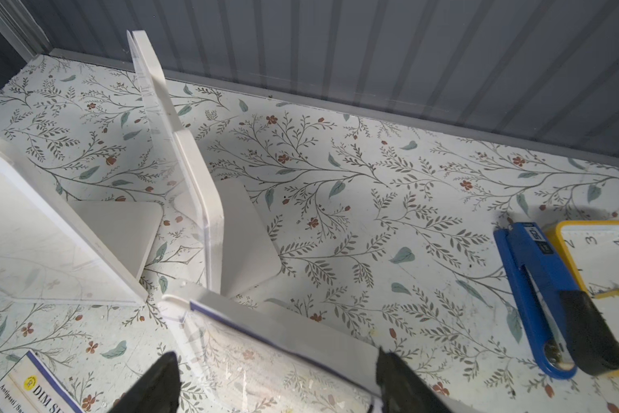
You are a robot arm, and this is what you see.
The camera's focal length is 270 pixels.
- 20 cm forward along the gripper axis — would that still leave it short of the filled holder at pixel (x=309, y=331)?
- no
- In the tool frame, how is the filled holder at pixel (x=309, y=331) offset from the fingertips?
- It's 2.8 cm right, 15.8 cm down and 15.4 cm forward in the gripper's frame.
